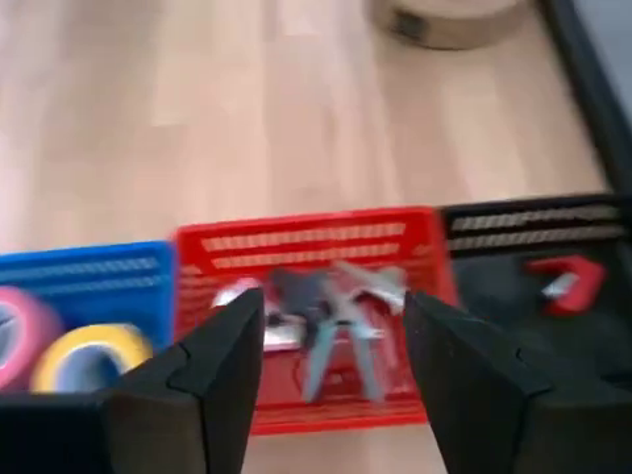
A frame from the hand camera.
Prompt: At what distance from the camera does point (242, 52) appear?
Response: 36.8 centimeters

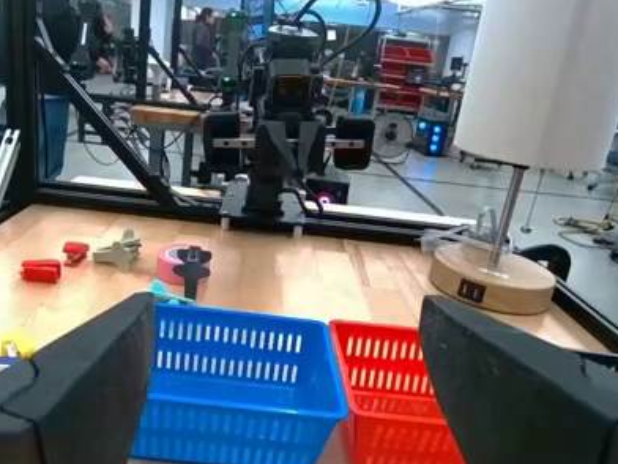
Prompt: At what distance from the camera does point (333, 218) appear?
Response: 80.8 centimeters

